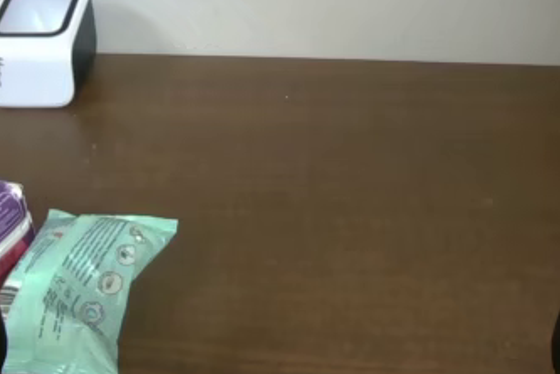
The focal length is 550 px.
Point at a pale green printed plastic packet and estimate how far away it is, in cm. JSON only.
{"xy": [63, 297], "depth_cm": 26.1}
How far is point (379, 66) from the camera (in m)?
0.608
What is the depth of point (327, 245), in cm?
36.3
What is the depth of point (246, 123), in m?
0.500
